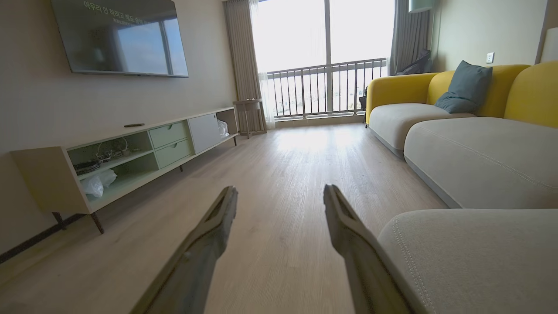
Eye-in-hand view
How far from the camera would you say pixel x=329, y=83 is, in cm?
Its depth is about 326.5 cm.
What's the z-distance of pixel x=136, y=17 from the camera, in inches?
Roughly 62.5 in from the viewpoint.
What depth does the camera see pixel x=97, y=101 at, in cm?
Maybe 138.2 cm.
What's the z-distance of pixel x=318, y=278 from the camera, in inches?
About 28.6 in from the camera.
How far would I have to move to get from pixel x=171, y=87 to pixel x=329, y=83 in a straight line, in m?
Approximately 2.224 m.
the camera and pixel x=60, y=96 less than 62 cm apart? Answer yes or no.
no
